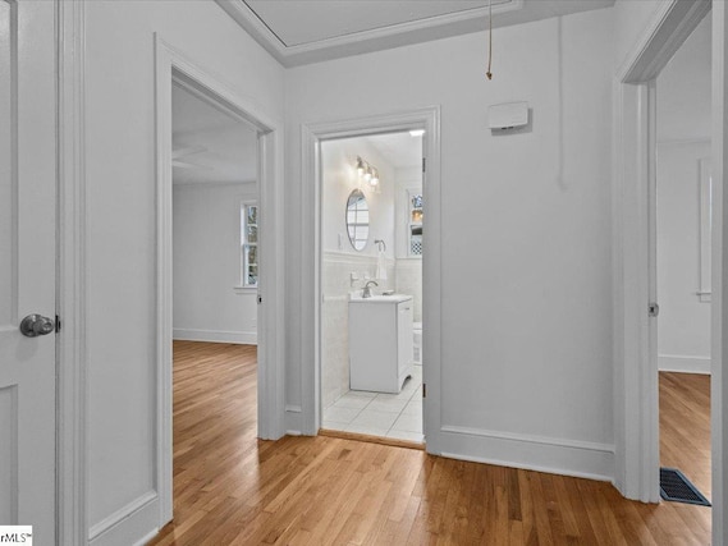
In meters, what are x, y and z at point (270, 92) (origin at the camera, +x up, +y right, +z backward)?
(1.16, -0.60, -2.64)

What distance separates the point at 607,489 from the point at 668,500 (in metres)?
0.26

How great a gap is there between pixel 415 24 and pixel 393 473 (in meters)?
2.54

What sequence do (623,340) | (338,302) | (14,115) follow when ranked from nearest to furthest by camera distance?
(14,115)
(623,340)
(338,302)

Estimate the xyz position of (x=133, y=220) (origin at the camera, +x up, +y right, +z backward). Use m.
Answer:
(0.21, -0.93, -1.68)

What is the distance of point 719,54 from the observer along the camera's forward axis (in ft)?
3.32

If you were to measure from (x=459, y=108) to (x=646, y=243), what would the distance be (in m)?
1.26

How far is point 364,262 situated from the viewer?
4.23 meters

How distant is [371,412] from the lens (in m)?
3.18

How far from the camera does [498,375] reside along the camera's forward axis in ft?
7.64

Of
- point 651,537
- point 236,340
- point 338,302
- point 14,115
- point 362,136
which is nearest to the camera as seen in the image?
point 14,115

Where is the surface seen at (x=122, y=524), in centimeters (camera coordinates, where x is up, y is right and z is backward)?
(-97, -93, -159)

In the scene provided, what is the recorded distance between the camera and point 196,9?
2.01 metres

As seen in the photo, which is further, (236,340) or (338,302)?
(236,340)

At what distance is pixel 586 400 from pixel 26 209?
2.59m

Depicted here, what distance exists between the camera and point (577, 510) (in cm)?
182

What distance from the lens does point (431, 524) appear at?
5.69 ft

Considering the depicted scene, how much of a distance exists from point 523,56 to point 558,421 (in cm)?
207

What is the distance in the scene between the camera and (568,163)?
2207 millimetres

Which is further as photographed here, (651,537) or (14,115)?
(651,537)

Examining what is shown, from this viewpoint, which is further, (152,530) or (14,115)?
(152,530)

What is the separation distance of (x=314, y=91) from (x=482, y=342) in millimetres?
1970

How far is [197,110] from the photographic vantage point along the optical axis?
3.83 meters
